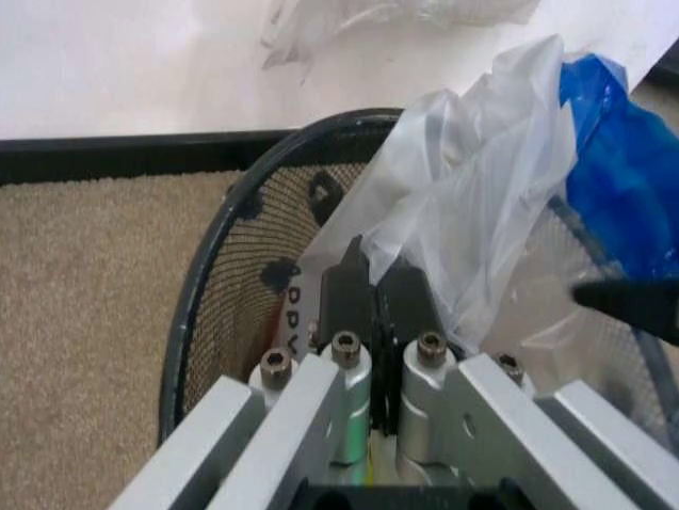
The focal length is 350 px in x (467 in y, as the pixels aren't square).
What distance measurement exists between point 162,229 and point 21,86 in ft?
0.53

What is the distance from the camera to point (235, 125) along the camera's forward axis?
0.42m

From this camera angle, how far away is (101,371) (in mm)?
346

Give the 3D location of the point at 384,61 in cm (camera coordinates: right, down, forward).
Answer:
(5.4, -17.4, 41.5)

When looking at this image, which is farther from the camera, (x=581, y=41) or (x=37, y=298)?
(x=581, y=41)

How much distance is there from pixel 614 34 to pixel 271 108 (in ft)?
1.57

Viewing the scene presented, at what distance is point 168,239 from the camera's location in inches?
16.36

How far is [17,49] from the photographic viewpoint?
1.007 feet

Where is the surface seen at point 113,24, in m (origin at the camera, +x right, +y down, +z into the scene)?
(-0.206, -0.158, 0.312)

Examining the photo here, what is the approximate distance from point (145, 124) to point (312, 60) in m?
0.20

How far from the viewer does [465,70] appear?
45.6 centimetres

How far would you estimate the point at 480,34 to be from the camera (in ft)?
1.39

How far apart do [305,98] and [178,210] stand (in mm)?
190

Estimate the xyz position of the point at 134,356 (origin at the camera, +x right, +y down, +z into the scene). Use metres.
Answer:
(-0.214, 0.080, 0.358)

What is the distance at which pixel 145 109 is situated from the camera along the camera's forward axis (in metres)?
0.38

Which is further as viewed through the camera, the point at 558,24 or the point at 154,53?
the point at 558,24

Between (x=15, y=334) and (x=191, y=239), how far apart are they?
181 mm

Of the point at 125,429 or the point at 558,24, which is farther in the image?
the point at 558,24

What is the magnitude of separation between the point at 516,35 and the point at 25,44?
0.52 metres

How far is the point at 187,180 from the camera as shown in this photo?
1.473 feet

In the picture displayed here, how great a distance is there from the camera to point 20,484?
300 mm
